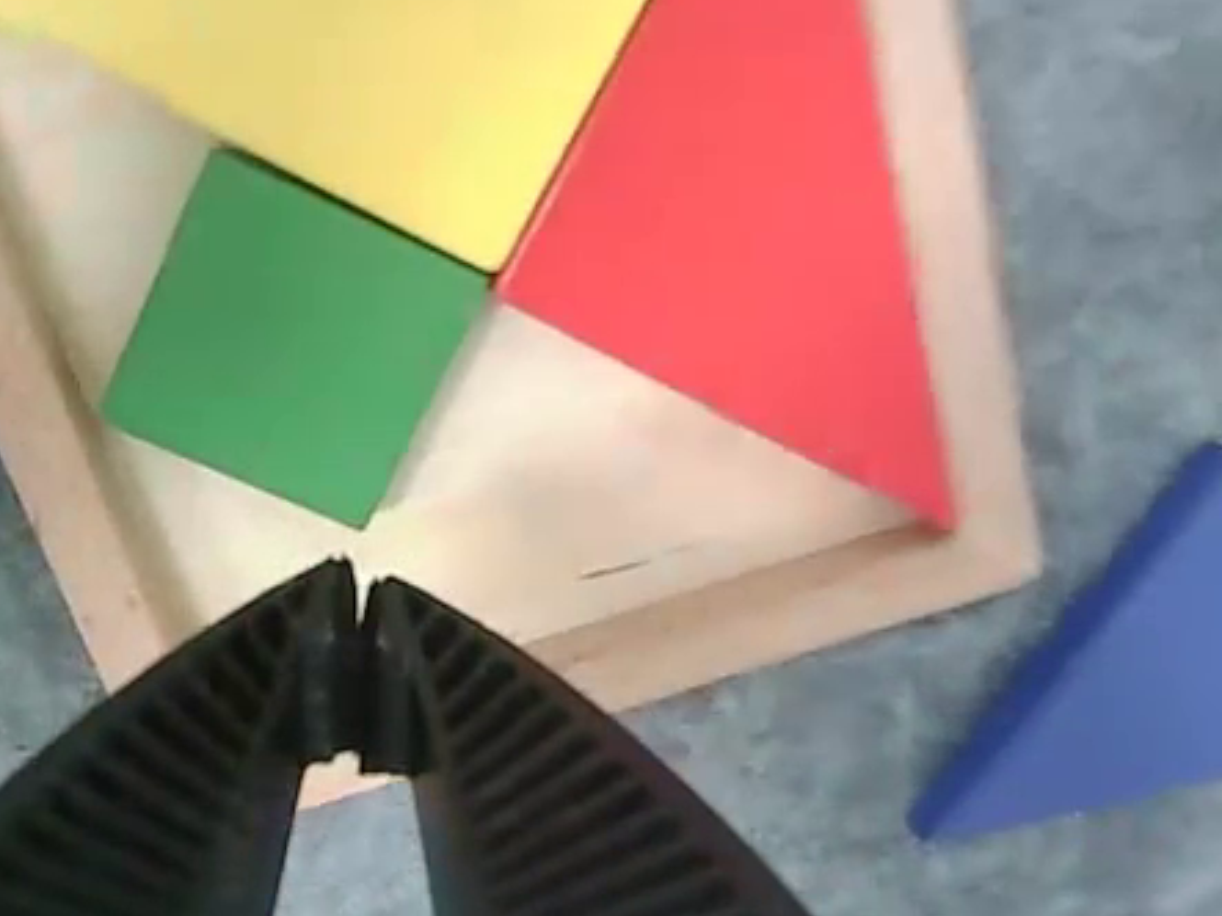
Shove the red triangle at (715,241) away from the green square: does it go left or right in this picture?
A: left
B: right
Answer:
B: right
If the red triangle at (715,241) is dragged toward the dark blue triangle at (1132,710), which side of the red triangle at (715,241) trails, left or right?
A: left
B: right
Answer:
A: left
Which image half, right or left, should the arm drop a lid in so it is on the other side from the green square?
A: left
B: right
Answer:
B: right
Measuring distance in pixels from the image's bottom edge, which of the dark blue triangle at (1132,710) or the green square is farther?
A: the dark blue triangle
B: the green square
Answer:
B: the green square
